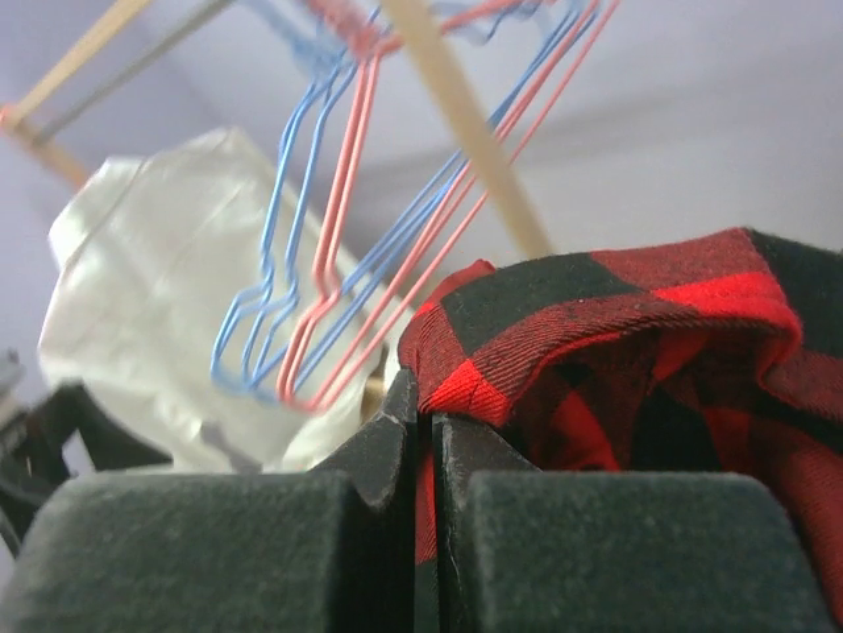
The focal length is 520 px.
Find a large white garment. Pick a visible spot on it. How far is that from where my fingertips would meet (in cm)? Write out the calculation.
Where the fingertips would meet: pixel (426, 378), depth ≈ 15.0 cm
Large white garment: pixel (153, 244), depth ≈ 70.3 cm
Forward = object depth − fingertip depth = 70.3 − 15.0 = 55.3 cm
Right of the fingertips ≈ -37.8 cm
Down from the fingertips ≈ -12.4 cm
Straight-line distance = √(forward² + right² + down²) = √(55.3² + (-37.8)² + (-12.4)²) = 68.1 cm
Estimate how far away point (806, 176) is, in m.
0.544
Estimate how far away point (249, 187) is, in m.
0.763
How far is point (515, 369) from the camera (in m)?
0.099
